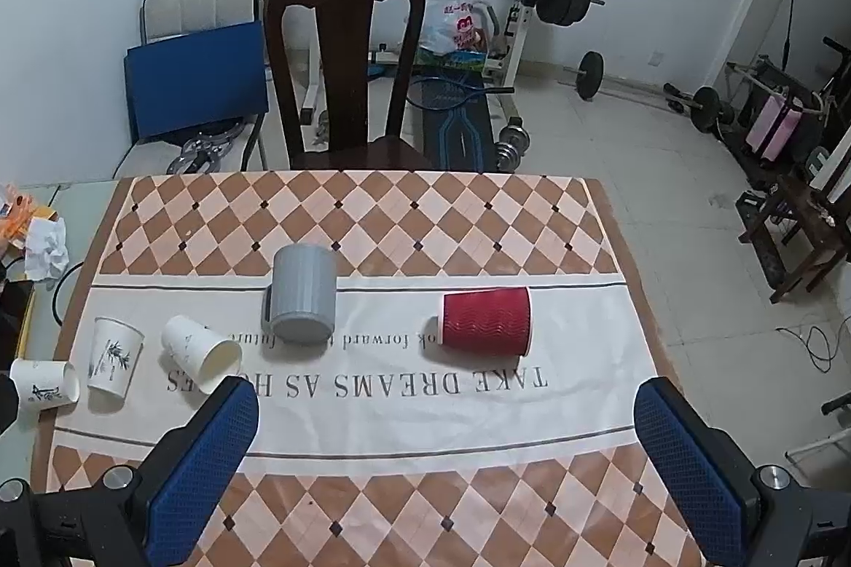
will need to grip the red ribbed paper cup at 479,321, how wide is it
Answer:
approximately 0.107 m
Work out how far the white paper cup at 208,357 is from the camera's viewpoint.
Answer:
approximately 0.450 m
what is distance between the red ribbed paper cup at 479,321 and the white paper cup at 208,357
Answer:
approximately 0.317 m
